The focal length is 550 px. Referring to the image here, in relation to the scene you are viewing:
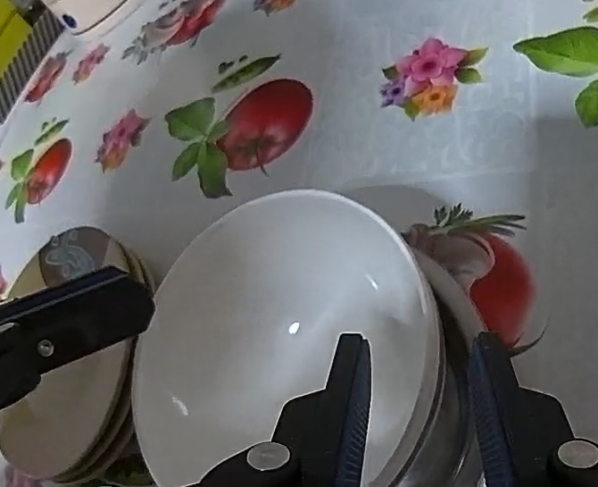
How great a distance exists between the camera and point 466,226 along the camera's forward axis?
0.223m

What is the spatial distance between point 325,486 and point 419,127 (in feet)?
0.699

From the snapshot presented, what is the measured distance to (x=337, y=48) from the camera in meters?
0.321

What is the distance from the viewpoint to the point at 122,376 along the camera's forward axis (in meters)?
0.254

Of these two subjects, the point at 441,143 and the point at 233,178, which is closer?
the point at 441,143

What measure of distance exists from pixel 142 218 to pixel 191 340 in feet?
0.584

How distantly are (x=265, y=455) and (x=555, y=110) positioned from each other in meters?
0.209

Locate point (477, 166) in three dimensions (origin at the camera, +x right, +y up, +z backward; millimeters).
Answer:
(79, 34, -233)

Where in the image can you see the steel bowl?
[443, 458]

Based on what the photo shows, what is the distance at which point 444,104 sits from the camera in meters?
0.259

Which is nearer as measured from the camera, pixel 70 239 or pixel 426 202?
pixel 426 202

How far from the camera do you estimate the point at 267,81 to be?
34.2 cm

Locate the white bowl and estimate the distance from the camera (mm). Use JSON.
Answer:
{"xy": [282, 315], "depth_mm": 187}

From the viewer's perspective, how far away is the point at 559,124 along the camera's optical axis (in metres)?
0.220

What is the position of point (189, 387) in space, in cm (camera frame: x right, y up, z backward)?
(-3.8, -4.8, -18.0)

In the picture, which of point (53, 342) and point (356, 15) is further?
point (356, 15)

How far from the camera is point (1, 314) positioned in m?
0.172

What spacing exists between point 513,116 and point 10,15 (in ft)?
2.203

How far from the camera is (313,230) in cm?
17.9
